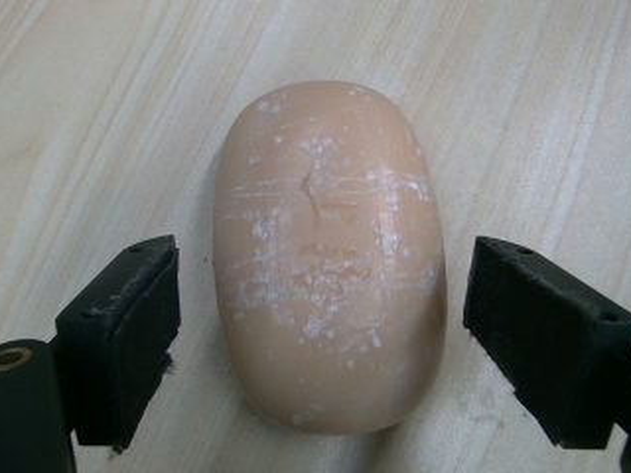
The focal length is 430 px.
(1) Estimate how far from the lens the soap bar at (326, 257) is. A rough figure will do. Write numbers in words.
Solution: four inches
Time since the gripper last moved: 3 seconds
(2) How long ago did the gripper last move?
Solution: 3 seconds ago
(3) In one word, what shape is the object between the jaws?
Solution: oval
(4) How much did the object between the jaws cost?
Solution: I can't tell its price from the photo.
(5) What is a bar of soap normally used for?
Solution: washing hands or body
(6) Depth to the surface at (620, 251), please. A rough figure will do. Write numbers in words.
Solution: five inches
